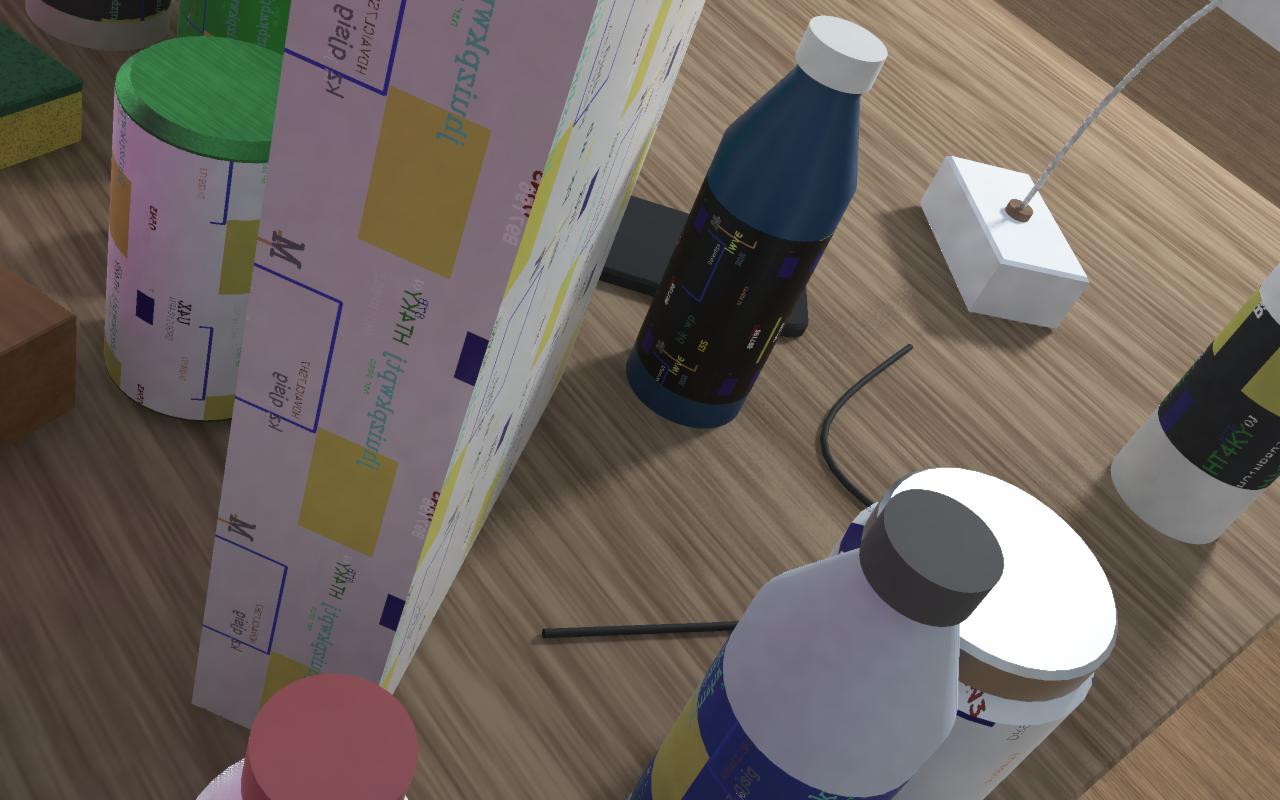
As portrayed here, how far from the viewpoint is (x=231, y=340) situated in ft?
1.36

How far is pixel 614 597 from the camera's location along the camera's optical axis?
446mm

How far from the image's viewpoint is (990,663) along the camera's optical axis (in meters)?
0.34

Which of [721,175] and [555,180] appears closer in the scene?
[555,180]

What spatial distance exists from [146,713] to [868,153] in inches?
21.78

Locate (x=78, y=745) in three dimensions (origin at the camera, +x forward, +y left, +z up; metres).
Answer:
(0.346, 0.159, -0.098)

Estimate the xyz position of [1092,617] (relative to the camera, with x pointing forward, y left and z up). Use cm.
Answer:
(36.2, -13.4, -6.4)

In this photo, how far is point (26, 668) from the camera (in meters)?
0.36

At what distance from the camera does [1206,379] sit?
548mm

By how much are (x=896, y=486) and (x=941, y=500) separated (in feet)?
0.29

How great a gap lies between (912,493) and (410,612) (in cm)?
13.9

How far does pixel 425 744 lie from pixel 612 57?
0.23 metres

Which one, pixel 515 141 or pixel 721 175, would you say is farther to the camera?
pixel 721 175

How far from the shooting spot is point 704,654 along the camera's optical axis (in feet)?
1.45

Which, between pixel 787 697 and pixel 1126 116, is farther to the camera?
pixel 1126 116

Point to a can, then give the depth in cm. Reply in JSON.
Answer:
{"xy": [186, 219], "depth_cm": 37.8}

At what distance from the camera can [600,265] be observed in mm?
460

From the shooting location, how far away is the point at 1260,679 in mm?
1551
